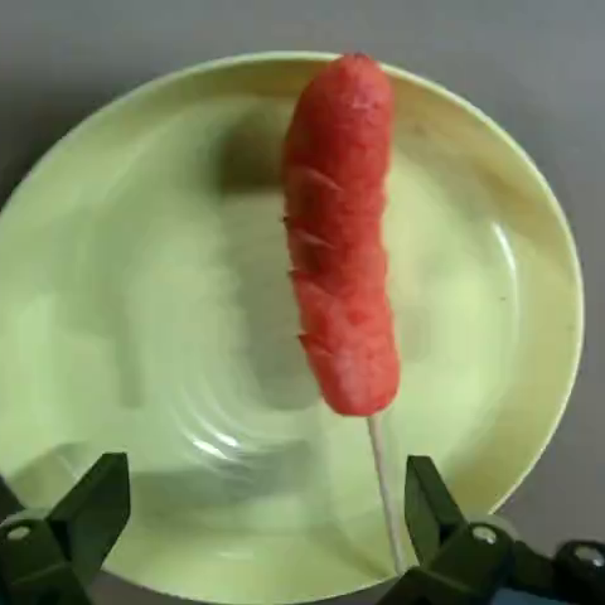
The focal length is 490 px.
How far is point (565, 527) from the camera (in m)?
0.21
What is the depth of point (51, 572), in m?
0.08
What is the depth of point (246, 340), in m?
0.16
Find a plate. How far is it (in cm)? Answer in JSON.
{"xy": [80, 290], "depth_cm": 14.5}
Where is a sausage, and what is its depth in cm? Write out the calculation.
Pixel: (348, 240)
Opposite edges: (335, 60), (344, 414)
Span in the image = √((344 − 335)² + (414 − 60)²) = 354 px
True span ≈ 9.3 cm
Distance from the camera = focal length × true span ÷ span in the image = 490 × 9.3 ÷ 354 = 12.9 cm
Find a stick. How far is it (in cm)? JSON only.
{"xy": [383, 485], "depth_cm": 17.5}
